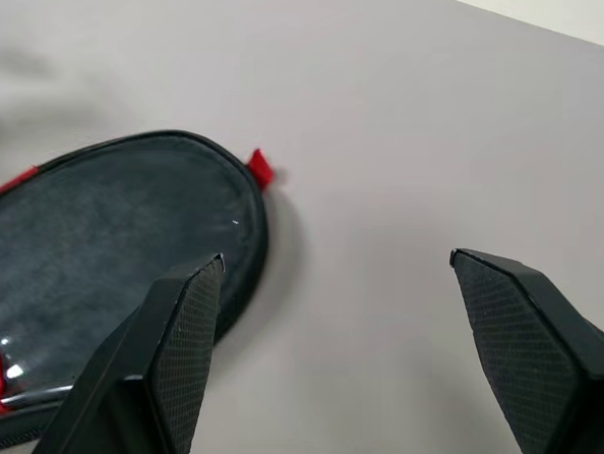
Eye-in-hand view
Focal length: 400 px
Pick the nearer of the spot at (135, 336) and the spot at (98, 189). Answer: spot at (135, 336)
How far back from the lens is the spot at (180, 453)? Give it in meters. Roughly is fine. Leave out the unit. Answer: 0.07
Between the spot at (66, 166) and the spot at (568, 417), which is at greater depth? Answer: spot at (66, 166)
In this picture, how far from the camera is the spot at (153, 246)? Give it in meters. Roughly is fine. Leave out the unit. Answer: 0.21
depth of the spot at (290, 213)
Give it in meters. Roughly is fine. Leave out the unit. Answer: 0.24
